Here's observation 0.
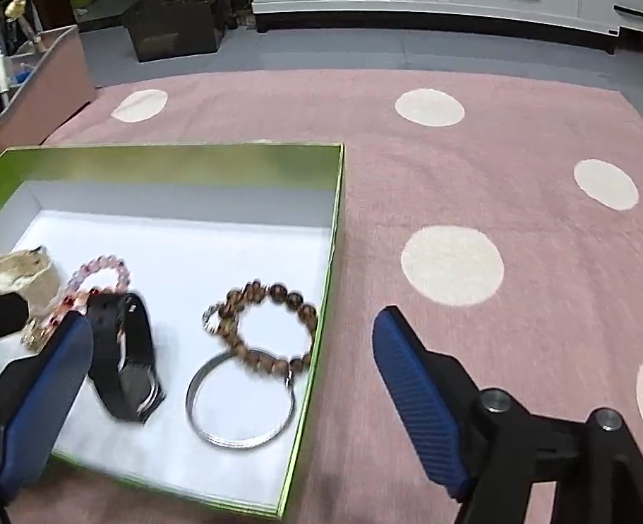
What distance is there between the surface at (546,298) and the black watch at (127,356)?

25.5cm

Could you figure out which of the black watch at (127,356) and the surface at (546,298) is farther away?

The surface at (546,298)

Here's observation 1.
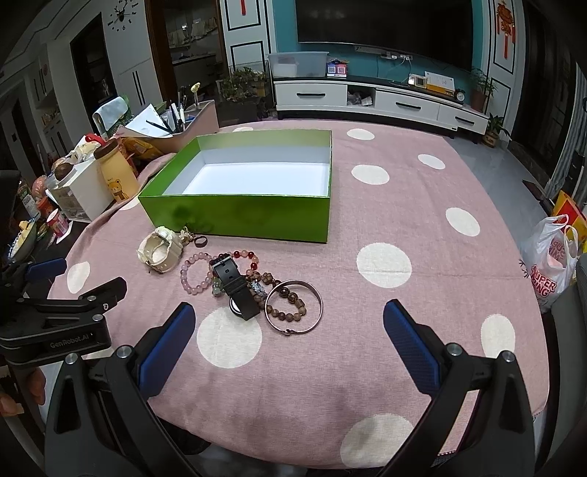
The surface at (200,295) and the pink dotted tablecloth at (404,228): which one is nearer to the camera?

The surface at (200,295)

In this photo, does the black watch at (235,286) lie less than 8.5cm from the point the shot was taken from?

No

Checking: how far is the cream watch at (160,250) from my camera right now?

30.2cm

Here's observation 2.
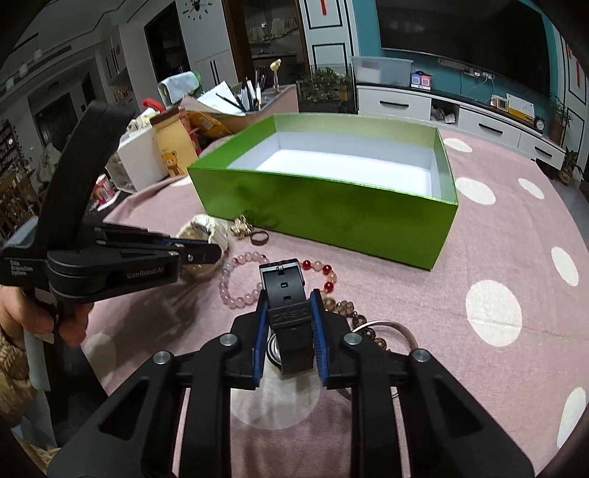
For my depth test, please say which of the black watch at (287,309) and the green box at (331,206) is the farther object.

The green box

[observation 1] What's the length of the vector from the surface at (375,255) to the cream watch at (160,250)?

30.6cm

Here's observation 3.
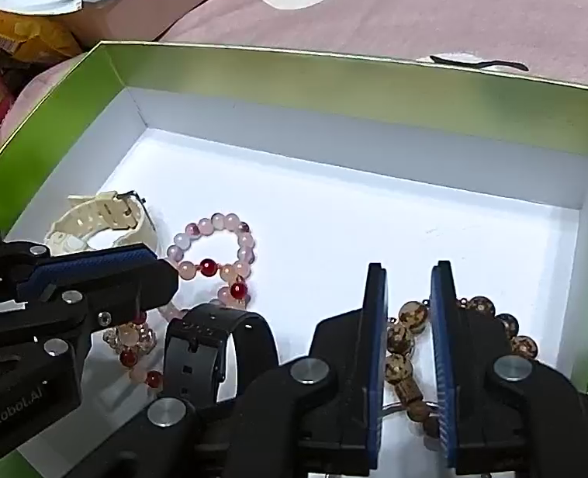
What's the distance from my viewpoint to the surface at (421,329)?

18.2cm

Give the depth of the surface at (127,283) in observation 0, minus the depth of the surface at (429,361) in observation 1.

21.9cm

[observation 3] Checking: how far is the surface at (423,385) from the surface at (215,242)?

12.3cm

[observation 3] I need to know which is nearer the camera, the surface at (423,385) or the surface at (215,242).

The surface at (423,385)

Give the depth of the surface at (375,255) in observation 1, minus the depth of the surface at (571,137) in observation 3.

11.2cm

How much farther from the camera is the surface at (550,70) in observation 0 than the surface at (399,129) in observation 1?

83.2cm

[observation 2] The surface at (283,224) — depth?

22.7cm

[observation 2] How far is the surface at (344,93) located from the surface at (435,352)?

204.6cm

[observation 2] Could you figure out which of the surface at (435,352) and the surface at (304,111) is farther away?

The surface at (304,111)

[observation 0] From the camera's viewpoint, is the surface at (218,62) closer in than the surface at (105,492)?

No

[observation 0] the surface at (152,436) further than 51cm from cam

No

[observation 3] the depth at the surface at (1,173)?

22.3cm

